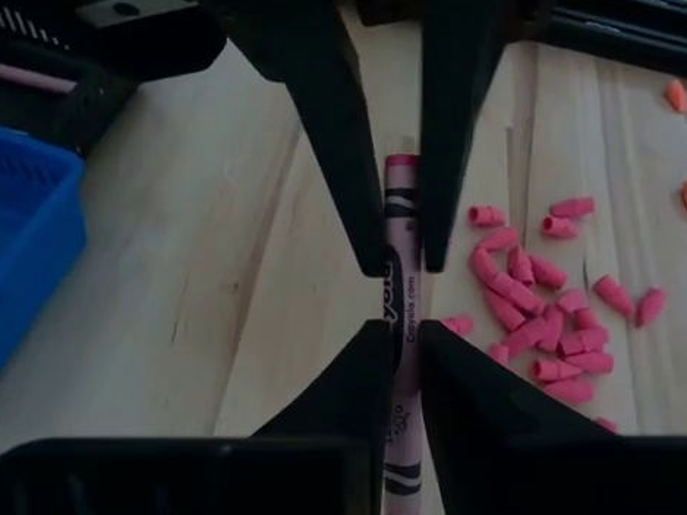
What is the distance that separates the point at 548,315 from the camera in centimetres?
24.8

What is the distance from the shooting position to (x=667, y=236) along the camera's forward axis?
29.5 centimetres

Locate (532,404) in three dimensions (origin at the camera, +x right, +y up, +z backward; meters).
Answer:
(0.027, -0.021, -0.066)

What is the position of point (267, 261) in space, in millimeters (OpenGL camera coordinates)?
(-40, -2, -255)

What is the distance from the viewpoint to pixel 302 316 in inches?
9.54

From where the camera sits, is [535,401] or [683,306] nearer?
[535,401]

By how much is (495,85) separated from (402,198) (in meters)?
0.284

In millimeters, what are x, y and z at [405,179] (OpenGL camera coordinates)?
(13, 17, -100)

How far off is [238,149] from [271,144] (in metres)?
0.021

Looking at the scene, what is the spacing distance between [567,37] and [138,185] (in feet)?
1.100

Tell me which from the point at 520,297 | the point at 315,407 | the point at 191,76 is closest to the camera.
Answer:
the point at 315,407

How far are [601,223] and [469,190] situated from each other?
0.087 meters

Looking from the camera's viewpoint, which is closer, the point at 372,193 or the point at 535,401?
the point at 535,401

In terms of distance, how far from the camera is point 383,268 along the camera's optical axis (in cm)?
10.4

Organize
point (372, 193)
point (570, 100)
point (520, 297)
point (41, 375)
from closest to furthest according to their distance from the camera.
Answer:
point (372, 193), point (41, 375), point (520, 297), point (570, 100)

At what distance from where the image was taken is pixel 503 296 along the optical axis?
251mm

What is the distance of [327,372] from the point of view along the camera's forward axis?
0.078 meters

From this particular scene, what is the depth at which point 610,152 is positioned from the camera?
32.3 cm

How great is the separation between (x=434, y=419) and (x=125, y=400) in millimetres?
172

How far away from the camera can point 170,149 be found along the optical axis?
0.282 metres

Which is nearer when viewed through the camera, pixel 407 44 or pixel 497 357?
pixel 497 357

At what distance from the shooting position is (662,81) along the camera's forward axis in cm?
36.8

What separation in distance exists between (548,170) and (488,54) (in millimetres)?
233
